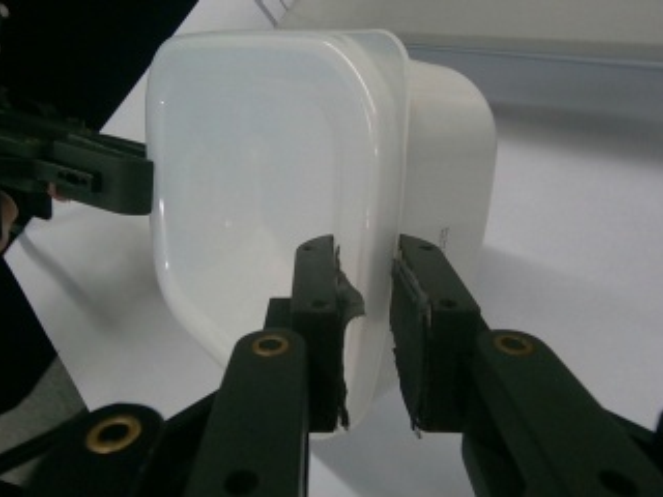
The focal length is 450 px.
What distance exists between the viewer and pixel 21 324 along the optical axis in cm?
117.3

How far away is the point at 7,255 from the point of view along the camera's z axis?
45.8 centimetres

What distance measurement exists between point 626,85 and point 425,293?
0.188 metres

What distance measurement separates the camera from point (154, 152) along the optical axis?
18.2 centimetres

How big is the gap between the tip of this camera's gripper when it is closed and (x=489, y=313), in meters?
0.100

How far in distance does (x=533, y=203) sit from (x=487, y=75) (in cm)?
8.6

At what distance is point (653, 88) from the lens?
0.644ft

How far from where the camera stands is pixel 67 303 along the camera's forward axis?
362 millimetres

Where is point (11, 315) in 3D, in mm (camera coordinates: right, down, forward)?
(-829, 175, 1143)

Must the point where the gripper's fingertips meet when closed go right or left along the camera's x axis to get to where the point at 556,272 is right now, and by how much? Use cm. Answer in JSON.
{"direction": "right", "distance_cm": 8.4}

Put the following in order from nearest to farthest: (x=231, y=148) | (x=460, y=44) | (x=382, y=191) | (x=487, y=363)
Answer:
(x=487, y=363)
(x=382, y=191)
(x=231, y=148)
(x=460, y=44)

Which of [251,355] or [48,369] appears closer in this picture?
[251,355]

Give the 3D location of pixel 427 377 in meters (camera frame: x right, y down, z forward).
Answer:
(0.016, 0.022, 0.077)

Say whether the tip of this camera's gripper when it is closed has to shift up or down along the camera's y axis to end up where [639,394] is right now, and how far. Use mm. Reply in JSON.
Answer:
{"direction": "down", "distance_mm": 41}

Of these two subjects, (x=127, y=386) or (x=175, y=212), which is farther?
(x=127, y=386)

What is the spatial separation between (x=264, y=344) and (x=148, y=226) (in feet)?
1.028

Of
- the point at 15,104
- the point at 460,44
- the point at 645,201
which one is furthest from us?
the point at 460,44

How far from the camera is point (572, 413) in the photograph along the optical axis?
0.055m

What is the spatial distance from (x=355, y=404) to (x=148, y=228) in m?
0.292

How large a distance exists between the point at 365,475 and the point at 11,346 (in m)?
1.333

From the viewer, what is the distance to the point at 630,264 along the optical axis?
17.1 centimetres

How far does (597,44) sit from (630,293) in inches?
4.61

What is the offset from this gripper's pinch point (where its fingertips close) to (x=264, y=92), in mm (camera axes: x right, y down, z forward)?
(-27, -53, 14)

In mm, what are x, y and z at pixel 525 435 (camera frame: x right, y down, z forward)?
(23, 22, 54)

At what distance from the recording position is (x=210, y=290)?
0.174 metres

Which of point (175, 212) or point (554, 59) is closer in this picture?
point (175, 212)

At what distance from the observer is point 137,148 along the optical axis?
0.194 metres
